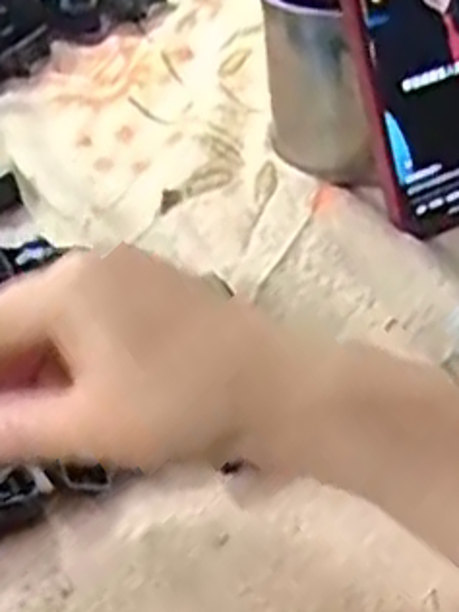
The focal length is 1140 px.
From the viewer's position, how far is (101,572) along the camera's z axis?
0.379 m

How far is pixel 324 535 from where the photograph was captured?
37.6 cm

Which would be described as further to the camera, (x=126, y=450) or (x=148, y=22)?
(x=148, y=22)

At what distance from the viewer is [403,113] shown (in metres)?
0.496

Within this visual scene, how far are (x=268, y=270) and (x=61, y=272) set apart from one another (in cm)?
17.5

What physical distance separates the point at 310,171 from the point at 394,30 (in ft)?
0.330

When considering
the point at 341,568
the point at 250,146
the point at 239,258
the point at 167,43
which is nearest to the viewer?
the point at 341,568

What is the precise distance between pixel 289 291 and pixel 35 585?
17.1 centimetres

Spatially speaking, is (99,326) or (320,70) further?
(320,70)

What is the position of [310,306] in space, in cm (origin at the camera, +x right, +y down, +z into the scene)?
(3.4, 0.0, 47.7)

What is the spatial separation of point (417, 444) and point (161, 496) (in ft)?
0.366

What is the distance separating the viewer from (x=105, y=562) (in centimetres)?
38.2

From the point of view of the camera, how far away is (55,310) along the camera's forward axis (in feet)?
1.118

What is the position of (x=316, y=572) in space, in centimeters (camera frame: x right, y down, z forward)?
(2.8, 8.7, 36.6)

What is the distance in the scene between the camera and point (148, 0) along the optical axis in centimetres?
72.8

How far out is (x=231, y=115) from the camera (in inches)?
24.27

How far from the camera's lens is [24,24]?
0.705 m

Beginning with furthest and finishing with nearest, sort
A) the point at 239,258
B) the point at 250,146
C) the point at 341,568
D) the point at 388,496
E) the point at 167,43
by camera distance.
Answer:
the point at 167,43 → the point at 250,146 → the point at 239,258 → the point at 341,568 → the point at 388,496

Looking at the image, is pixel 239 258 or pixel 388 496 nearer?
pixel 388 496

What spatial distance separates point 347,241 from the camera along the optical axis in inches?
20.29

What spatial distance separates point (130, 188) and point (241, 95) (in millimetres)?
94

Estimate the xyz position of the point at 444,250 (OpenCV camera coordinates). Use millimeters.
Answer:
(96, -25, 505)
